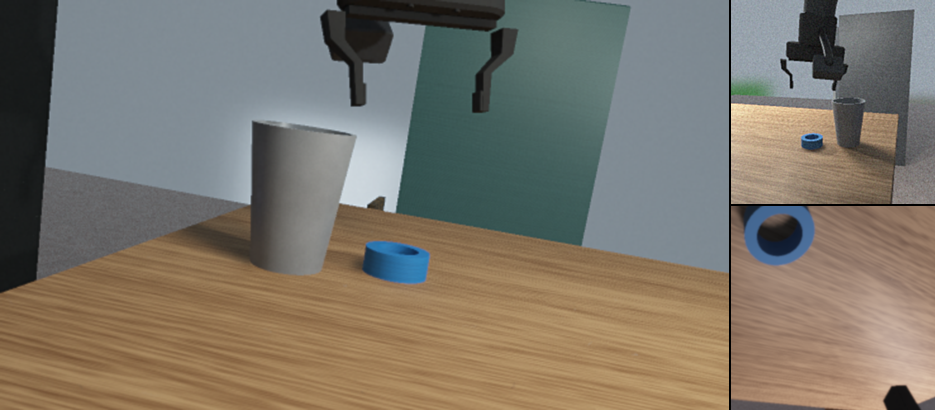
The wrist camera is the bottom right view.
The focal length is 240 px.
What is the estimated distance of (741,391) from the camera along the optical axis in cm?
36.7

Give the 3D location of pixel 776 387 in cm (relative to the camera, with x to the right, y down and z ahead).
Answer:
(-9.6, 13.8, 38.8)

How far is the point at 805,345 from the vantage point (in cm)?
30.9

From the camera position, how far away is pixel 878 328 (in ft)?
1.059

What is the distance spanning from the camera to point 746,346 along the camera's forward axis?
10.88 inches

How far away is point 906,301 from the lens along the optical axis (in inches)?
11.54

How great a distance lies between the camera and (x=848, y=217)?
19.0 centimetres

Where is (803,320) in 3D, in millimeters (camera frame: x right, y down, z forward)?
(-34, 14, 269)

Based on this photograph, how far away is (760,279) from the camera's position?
0.679 feet

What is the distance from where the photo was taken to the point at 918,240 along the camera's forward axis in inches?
9.05

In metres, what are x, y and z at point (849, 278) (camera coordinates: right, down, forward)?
(0.014, -0.028, 0.240)

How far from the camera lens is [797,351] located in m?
0.315
